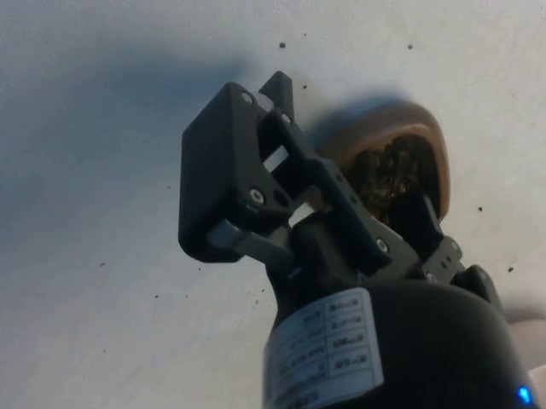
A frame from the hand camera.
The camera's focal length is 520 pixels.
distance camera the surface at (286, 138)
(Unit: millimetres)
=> around 187 millimetres
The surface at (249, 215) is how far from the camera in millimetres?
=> around 144 millimetres
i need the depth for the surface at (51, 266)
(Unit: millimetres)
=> around 299 millimetres
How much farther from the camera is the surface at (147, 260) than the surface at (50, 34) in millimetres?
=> around 92 millimetres
